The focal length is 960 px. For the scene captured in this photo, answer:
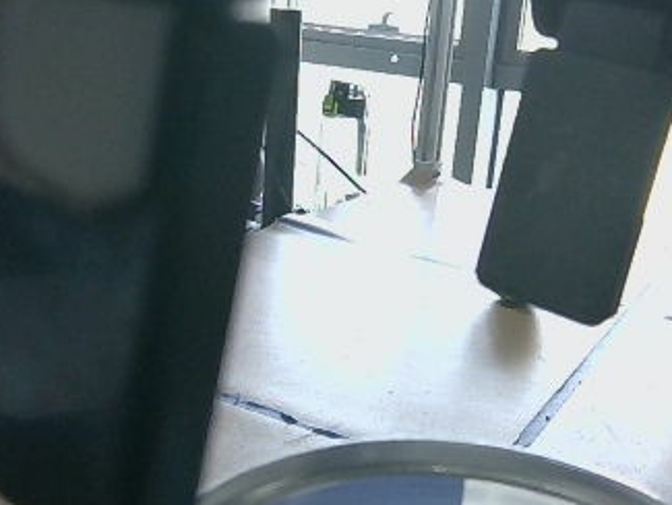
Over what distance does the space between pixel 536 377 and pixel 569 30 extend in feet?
1.964

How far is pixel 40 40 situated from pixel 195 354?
0.104 feet

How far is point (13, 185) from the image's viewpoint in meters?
0.088

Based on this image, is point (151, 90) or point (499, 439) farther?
point (499, 439)

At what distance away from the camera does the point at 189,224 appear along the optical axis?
0.084 m

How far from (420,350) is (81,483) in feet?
2.199

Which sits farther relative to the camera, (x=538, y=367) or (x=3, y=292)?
(x=538, y=367)

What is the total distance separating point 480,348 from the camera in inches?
30.40

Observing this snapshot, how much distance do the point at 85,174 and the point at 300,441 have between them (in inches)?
20.87

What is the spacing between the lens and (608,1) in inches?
5.72

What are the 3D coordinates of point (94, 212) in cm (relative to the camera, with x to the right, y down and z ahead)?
(-2.1, -0.3, 8.3)

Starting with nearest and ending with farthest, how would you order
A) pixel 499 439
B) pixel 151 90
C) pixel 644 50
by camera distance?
pixel 151 90
pixel 644 50
pixel 499 439

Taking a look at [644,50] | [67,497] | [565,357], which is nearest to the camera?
[67,497]

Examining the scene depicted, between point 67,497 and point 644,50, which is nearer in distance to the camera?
point 67,497

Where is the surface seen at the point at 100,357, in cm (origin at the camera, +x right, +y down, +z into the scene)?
(-2.2, 1.0, 8.9)

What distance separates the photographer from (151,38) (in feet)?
0.252

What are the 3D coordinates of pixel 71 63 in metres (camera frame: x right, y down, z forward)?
(-0.022, -0.016, 0.079)

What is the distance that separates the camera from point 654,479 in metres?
0.585

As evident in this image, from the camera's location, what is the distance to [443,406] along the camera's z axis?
0.660m

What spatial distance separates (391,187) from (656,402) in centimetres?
69.0

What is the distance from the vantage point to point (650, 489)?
0.569 m

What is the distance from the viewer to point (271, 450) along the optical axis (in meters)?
0.582
